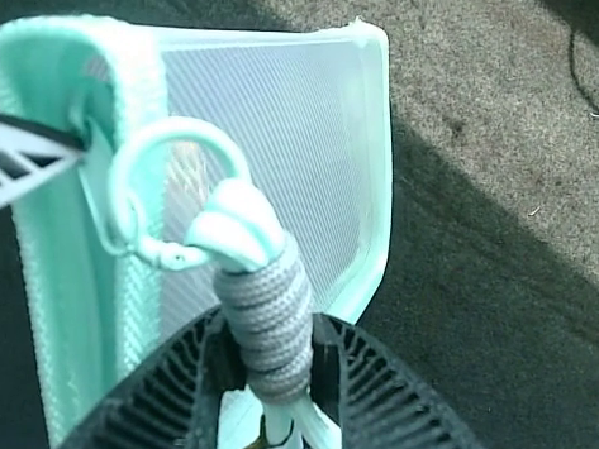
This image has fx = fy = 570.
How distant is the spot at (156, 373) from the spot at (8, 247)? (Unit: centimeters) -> Just about 22.8 cm.
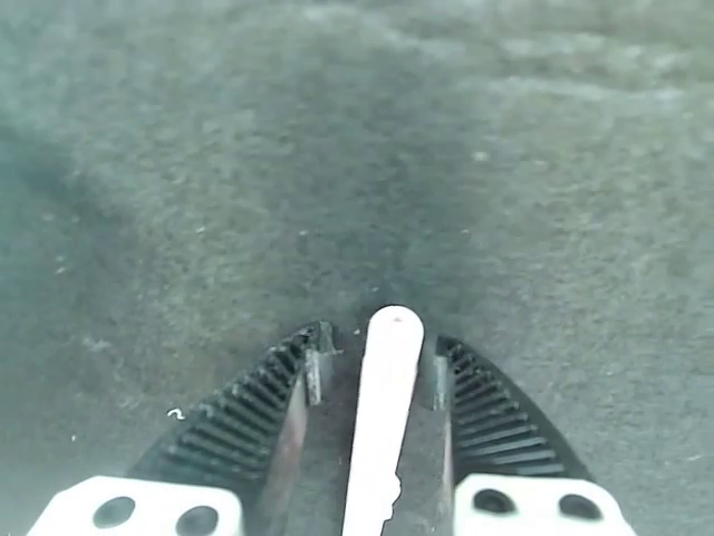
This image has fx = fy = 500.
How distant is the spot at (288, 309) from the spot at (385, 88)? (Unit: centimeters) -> Just about 6.3 cm.
